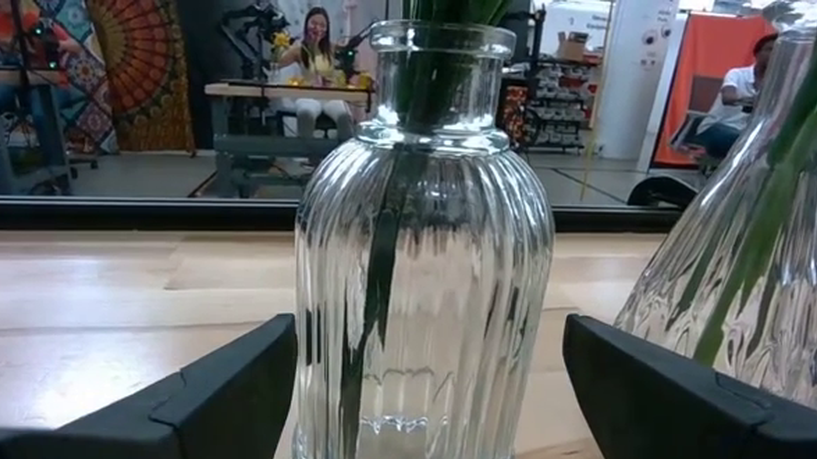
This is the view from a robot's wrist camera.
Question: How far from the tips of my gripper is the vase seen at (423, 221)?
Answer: 0.03 meters

